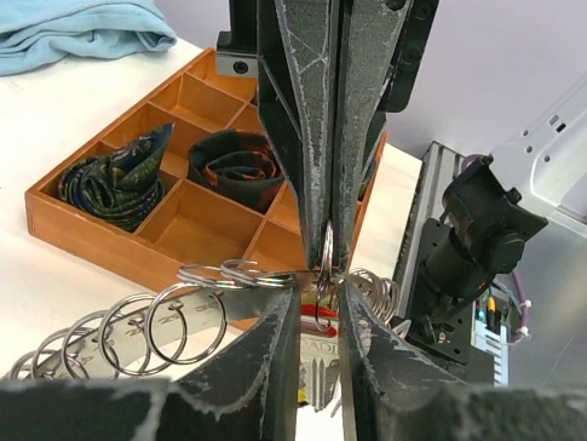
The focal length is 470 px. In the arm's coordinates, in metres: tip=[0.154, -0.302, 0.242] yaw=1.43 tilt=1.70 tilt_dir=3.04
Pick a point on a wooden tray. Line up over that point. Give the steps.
Wooden tray: at (201, 227)
Spot straight below the gripper: (318, 292)
Error right in the image ≈ -0.046 m
Error up in the image ≈ 0.241 m
Image right, in the arm's axes = (cos(yaw), sin(yaw)) = (cos(1.43), sin(1.43)) = (0.140, 0.990)
Image up, in the arm's axes = (-sin(yaw), cos(yaw)) = (-0.990, 0.140)
Move = error right * image right + error up * image up = -0.046 * (0.140, 0.990) + 0.241 * (-0.990, 0.140) = (-0.245, -0.012) m
New position = tip + move = (0.154, -0.302) + (-0.245, -0.012) = (-0.091, -0.314) m
Length of the move = sqrt((-0.245)^2 + (-0.012)^2) = 0.245 m
Lined up to begin with (within 0.02 m)? 0.245 >= 0.02, so no
